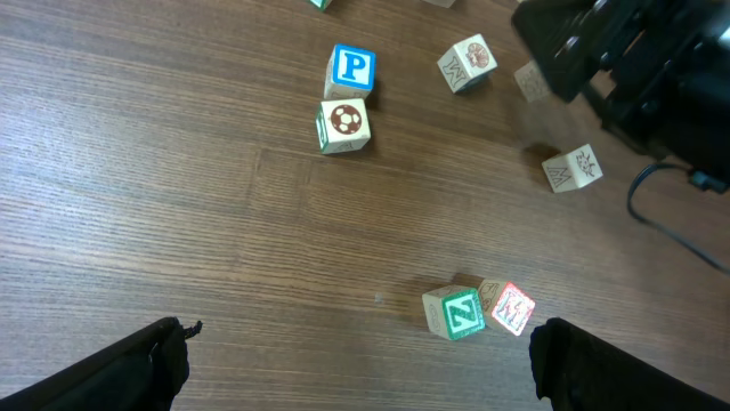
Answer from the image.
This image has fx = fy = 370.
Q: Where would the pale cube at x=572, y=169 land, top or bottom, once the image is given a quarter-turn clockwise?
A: Bottom
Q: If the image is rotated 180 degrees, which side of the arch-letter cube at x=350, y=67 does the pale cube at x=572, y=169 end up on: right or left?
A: Left
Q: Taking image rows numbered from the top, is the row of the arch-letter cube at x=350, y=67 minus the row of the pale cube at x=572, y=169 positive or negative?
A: Negative
